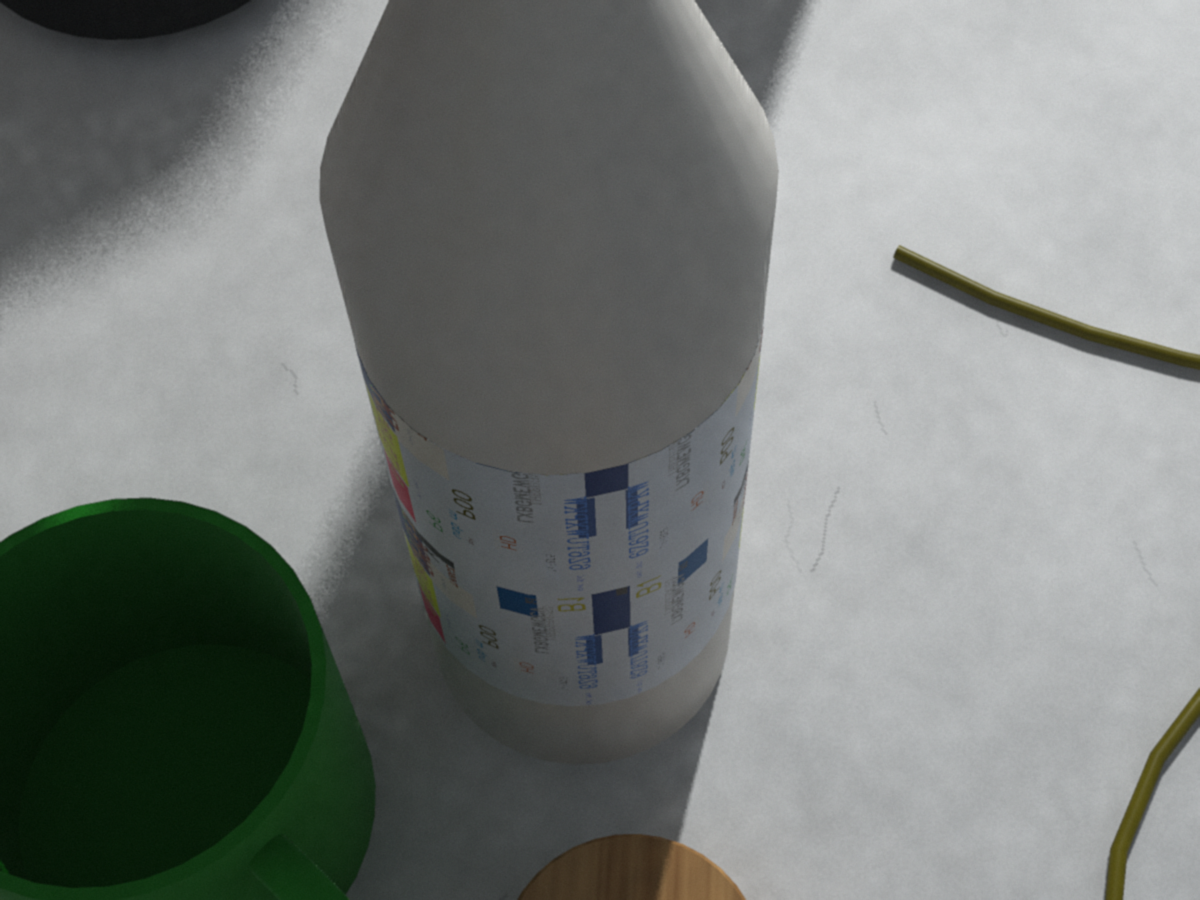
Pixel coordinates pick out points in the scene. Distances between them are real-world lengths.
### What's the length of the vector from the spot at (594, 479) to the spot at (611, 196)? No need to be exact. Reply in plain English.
The Euclidean distance from the spot at (594, 479) to the spot at (611, 196) measures 7 centimeters.

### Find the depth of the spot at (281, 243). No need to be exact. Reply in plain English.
Along the camera's viewing axis, the spot at (281, 243) is 52 centimeters out.

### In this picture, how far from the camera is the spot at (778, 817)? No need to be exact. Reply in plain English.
Along the camera's viewing axis, the spot at (778, 817) is 43 centimeters out.

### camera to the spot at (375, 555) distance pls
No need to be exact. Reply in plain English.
From where the picture was taken, the spot at (375, 555) is about 47 centimeters away.

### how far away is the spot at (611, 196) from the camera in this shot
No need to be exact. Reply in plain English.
The spot at (611, 196) lies at roughly 26 centimeters from the camera.

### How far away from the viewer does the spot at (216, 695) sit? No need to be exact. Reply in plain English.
The spot at (216, 695) appears at a camera distance of 45 centimeters.

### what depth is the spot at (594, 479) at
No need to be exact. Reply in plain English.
The camera's distance to the spot at (594, 479) comes out to 31 centimeters.

